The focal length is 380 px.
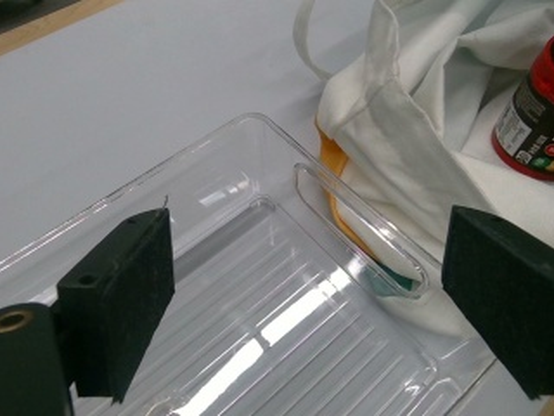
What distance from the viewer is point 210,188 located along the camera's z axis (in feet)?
0.88

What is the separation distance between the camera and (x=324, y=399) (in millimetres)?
192

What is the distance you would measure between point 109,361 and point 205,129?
0.25 metres

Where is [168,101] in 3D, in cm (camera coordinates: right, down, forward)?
(-9.2, -9.1, 31.9)

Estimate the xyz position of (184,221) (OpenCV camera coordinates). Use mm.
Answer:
(-63, 9, 254)

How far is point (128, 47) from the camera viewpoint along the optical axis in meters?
0.36

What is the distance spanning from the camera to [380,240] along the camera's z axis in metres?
0.21

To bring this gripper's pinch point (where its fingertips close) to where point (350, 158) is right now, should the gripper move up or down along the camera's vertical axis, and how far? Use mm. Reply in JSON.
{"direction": "up", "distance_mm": 39}

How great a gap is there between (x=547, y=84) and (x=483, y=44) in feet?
0.18

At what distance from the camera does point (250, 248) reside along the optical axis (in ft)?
0.79

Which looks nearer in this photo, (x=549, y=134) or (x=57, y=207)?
(x=549, y=134)

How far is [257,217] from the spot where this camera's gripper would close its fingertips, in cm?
14.0

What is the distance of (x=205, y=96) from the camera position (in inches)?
12.62

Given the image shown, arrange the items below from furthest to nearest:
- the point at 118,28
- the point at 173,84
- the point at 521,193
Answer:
the point at 118,28
the point at 173,84
the point at 521,193

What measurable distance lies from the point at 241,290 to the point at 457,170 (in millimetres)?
134

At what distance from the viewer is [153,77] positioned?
33.7 cm

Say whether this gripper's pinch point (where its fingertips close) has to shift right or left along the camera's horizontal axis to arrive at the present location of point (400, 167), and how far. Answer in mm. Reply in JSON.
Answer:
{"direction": "right", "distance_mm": 55}

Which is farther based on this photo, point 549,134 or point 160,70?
point 160,70

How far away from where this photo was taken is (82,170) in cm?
28.1

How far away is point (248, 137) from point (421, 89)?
0.13m

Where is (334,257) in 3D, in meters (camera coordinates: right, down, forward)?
(0.036, 0.031, 0.234)

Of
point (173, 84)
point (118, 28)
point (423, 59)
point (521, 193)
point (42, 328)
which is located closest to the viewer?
point (42, 328)

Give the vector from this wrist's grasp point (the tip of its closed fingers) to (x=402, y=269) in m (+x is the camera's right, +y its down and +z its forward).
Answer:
(0.059, 0.025, 0.087)

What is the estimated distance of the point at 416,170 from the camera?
0.19 m

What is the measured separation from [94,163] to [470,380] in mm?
284

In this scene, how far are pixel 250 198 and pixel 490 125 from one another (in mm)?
191

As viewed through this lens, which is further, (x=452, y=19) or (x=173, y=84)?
(x=173, y=84)
